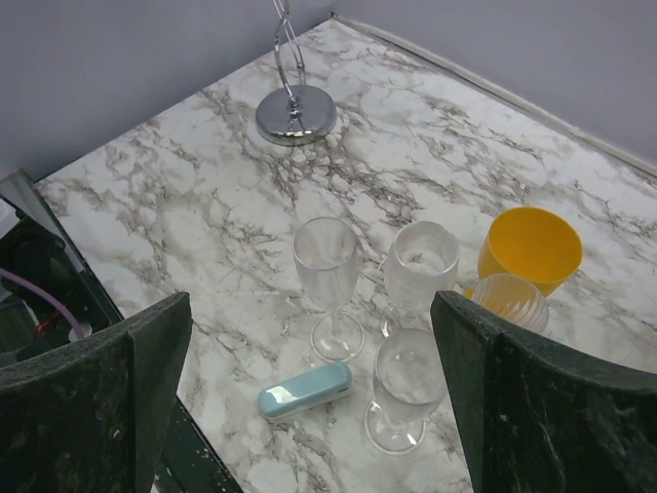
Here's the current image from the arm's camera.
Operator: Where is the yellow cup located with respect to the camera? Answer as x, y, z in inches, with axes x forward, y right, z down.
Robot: (15.8, 7.8, -0.2)
